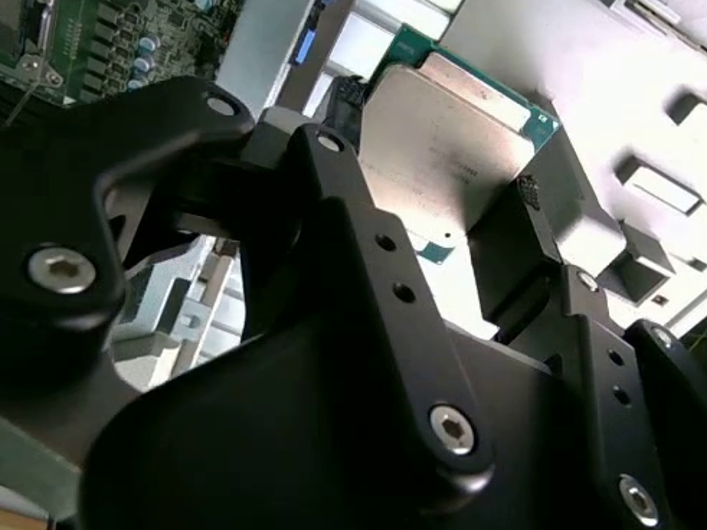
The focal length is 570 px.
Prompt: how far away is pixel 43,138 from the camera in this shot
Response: 8.0 cm

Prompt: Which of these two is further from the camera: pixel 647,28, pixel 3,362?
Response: pixel 647,28

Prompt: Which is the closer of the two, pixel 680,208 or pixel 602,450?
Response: pixel 602,450

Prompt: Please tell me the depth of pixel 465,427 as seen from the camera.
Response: 6.8 cm

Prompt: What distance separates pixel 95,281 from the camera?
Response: 6.6 cm

